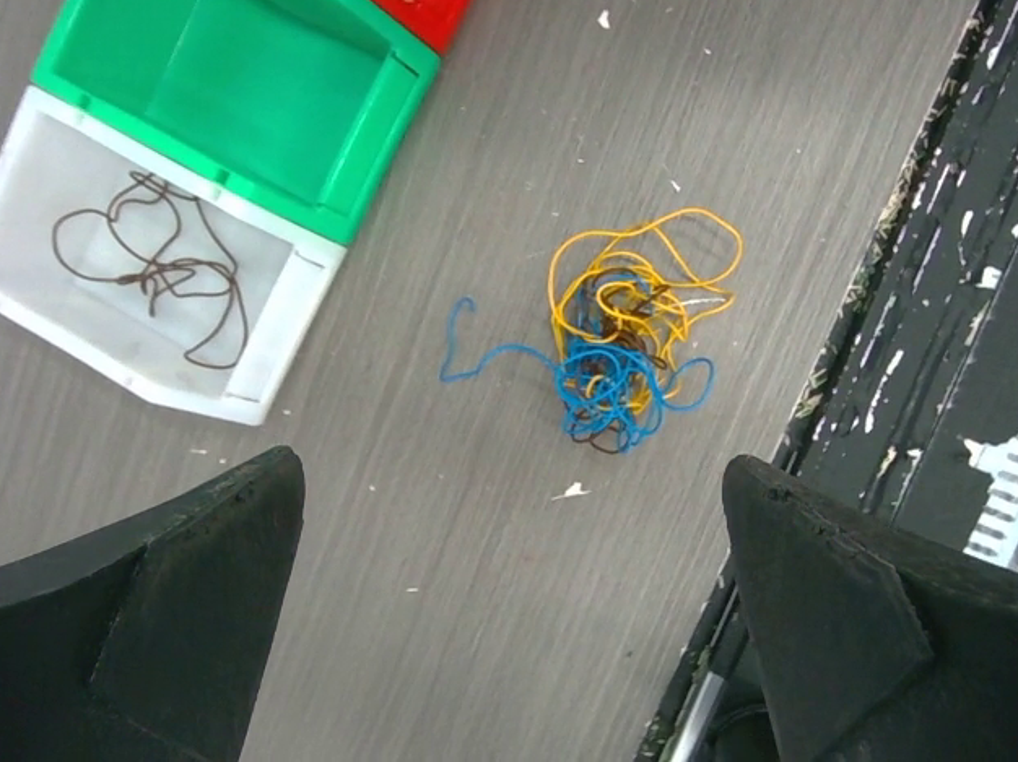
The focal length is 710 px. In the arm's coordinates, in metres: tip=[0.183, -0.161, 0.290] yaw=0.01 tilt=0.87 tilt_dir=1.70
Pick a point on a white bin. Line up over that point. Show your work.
White bin: at (69, 160)
Where the gripper would land: (578, 402)
Error right in the picture ≈ -0.294 m
Error up in the picture ≈ 0.140 m
Picture right, in the arm's axes = (cos(yaw), sin(yaw)) = (cos(0.01), sin(0.01)) = (1.000, 0.010)
Picture up, in the arm's axes = (-sin(yaw), cos(yaw)) = (-0.010, 1.000)
Move = error right · picture right + error up · picture up = -0.294 · (1.000, 0.010) + 0.140 · (-0.010, 1.000) = (-0.295, 0.137) m
Target = tip + move = (0.183, -0.161) + (-0.295, 0.137) = (-0.112, -0.024) m
Length of the move = √((-0.295)² + 0.137²) = 0.325 m
Lined up to begin with (within 0.02 m)? 0.325 ≥ 0.02, so no
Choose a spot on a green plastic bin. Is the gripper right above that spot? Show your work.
Green plastic bin: at (261, 78)
Where the gripper would land: (578, 402)
Error right in the picture ≈ -0.199 m
Error up in the picture ≈ 0.199 m
Picture right, in the arm's axes = (cos(yaw), sin(yaw)) = (cos(0.01), sin(0.01)) = (1.000, 0.010)
Picture up, in the arm's axes = (-sin(yaw), cos(yaw)) = (-0.010, 1.000)
Move = error right · picture right + error up · picture up = -0.199 · (1.000, 0.010) + 0.199 · (-0.010, 1.000) = (-0.201, 0.197) m
Target = tip + move = (0.183, -0.161) + (-0.201, 0.197) = (-0.018, 0.036) m
Length of the move = √((-0.201)² + 0.197²) = 0.281 m
Lined up (within 0.02 m)? 0.281 ≥ 0.02, so no
